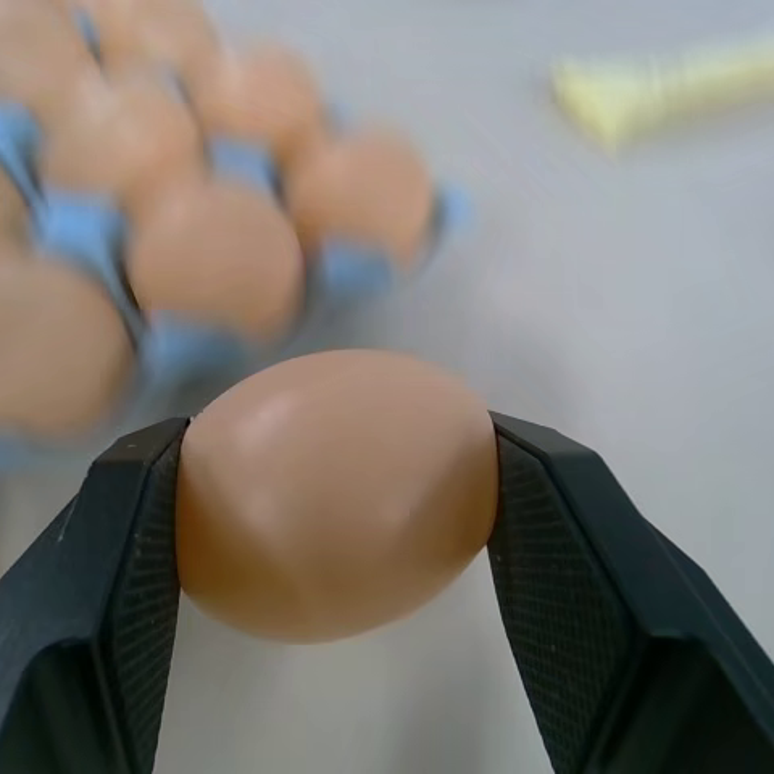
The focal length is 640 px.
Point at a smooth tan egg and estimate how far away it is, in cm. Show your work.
Position in the image: (336, 476)
Endpoints: (178, 495), (497, 495)
Size in pixels = 497 - 178 = 319 px
True size: about 4.3 cm
Depth = focal length * true size / size in pixels = 640 * 4.3 / 319 = 8.6 cm
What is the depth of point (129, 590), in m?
0.063
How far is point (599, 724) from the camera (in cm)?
6.4
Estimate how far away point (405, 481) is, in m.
0.083
